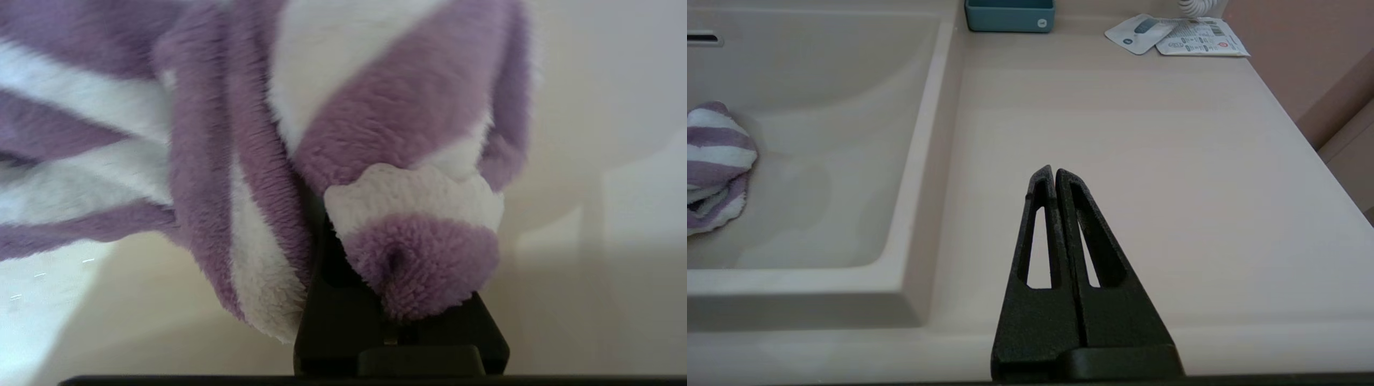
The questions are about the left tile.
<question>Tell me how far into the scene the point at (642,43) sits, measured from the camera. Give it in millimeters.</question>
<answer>around 131 mm</answer>
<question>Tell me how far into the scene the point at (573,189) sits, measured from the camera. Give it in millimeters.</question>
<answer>around 152 mm</answer>
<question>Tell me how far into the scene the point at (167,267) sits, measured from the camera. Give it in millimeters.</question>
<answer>around 176 mm</answer>
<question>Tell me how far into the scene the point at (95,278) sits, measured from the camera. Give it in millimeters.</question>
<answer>around 178 mm</answer>
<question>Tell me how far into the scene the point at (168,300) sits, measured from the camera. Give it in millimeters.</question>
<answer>around 181 mm</answer>
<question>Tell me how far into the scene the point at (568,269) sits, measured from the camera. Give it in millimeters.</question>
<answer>around 156 mm</answer>
